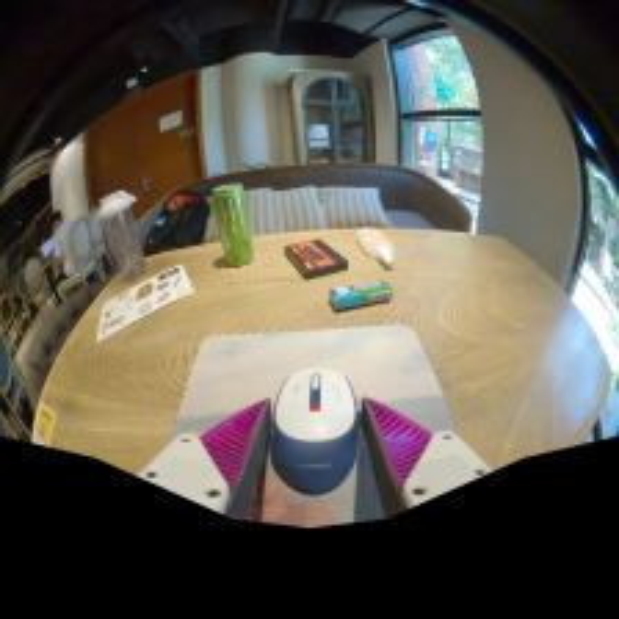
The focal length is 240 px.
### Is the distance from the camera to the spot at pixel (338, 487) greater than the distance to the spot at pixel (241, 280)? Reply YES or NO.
NO

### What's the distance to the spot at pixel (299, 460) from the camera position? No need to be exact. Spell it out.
one hundred forty-one millimetres

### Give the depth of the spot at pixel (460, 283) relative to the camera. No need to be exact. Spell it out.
three hundred fifty-nine millimetres

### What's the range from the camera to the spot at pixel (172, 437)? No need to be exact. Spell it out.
one hundred eighty millimetres

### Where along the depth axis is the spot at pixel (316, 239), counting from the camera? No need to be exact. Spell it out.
four hundred eighty-five millimetres

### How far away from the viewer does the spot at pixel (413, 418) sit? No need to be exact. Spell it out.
one hundred eighty-eight millimetres

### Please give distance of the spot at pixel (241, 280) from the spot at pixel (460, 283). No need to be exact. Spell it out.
three hundred seventy-nine millimetres

